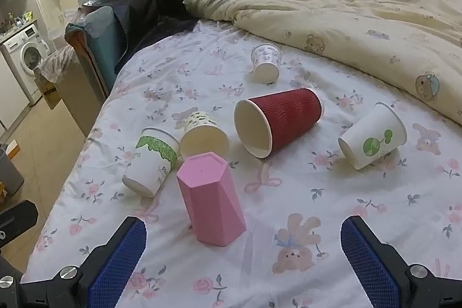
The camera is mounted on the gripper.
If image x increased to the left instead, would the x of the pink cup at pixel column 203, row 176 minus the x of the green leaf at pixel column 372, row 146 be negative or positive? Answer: positive
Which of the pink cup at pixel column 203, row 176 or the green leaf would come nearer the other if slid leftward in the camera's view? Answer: the green leaf
